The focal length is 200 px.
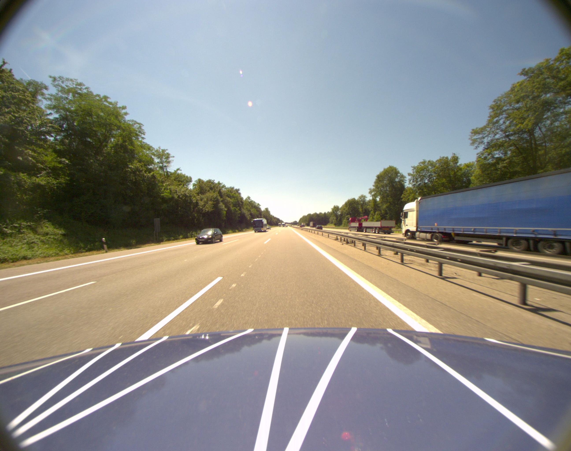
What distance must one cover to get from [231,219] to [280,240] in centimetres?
4539

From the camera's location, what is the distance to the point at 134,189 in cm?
2252

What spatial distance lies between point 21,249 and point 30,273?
652cm

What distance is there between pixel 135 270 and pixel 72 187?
17.6 meters

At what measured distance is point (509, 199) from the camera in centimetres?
1111

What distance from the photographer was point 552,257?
9.99 metres

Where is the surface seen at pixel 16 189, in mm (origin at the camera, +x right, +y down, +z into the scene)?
(-21882, -3099, 16232)

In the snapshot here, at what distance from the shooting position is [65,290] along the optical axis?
5.79m

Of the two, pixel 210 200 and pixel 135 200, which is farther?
pixel 210 200

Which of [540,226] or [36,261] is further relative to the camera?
[36,261]

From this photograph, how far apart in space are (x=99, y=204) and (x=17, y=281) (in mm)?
15727

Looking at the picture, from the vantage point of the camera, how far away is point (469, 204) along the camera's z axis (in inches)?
534

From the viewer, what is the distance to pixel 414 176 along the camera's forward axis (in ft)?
213

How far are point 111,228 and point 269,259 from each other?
65.4 ft

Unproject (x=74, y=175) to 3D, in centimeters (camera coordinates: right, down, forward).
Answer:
(-1951, -476, 1843)

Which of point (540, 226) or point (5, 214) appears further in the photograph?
point (5, 214)

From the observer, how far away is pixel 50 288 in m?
6.01

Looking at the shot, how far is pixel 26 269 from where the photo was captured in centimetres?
925

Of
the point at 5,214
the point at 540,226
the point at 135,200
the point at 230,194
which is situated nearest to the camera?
the point at 540,226

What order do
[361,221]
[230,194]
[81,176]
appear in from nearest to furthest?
[81,176], [361,221], [230,194]

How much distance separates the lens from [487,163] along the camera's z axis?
39.7 metres

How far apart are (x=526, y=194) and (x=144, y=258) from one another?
20702 millimetres

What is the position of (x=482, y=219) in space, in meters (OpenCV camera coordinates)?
(12.27, -0.51, 12.56)
